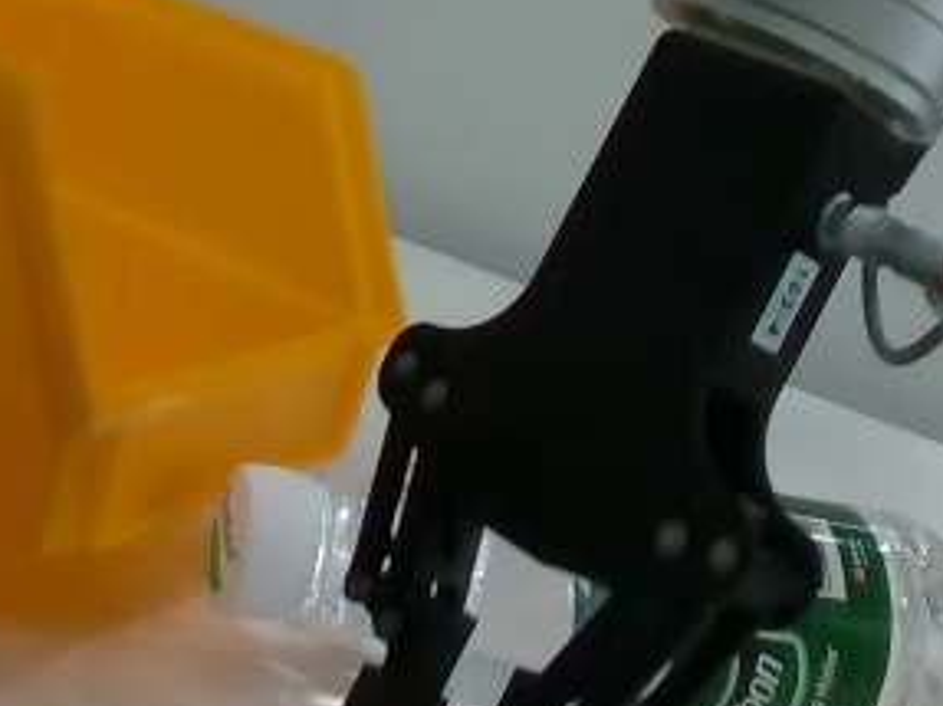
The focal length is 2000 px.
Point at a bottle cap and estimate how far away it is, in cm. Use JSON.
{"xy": [274, 513], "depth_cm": 42.7}
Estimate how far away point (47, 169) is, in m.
0.399
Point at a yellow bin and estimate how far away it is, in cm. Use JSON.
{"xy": [156, 293], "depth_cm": 53.5}
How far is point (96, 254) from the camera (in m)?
0.544
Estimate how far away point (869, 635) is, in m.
0.452
